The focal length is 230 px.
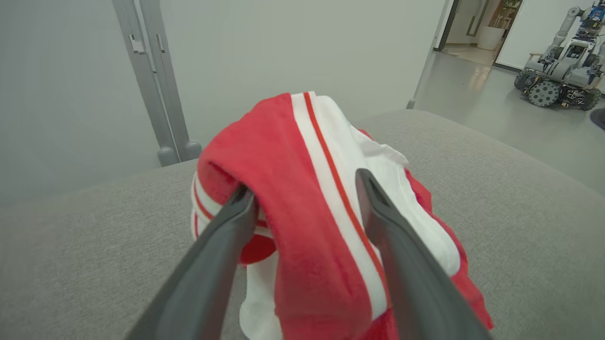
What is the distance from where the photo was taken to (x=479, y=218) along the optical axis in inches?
11.37

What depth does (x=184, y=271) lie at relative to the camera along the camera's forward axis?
6.0 cm

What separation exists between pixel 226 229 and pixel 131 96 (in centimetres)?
58.4

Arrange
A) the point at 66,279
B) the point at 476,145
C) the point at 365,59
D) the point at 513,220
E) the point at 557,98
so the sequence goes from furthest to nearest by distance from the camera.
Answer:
the point at 557,98, the point at 365,59, the point at 476,145, the point at 513,220, the point at 66,279

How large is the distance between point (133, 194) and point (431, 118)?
636 millimetres

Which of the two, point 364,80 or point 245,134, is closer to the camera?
point 245,134

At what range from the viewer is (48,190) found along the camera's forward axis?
50.3 centimetres

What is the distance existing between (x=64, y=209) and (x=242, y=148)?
30.1 cm

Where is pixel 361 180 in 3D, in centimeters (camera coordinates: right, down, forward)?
(2.5, 0.8, 9.8)

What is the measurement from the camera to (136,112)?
52.7 centimetres

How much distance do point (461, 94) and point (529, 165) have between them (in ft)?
8.290

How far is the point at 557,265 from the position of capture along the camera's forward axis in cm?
24.6

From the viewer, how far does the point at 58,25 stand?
1.272ft

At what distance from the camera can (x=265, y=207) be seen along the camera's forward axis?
3.54 inches

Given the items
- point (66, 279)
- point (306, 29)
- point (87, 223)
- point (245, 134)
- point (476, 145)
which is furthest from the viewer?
point (306, 29)

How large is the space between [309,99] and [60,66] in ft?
1.819

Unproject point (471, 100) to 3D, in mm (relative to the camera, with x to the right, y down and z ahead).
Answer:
(1745, -624, 2343)

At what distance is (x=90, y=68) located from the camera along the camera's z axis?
17.44 inches

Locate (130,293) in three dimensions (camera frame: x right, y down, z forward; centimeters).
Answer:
(-14.3, 11.1, 18.6)

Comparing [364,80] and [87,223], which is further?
[364,80]

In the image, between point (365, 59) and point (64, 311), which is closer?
point (64, 311)

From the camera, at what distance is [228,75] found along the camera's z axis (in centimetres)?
59.3

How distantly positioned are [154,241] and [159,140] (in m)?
0.441
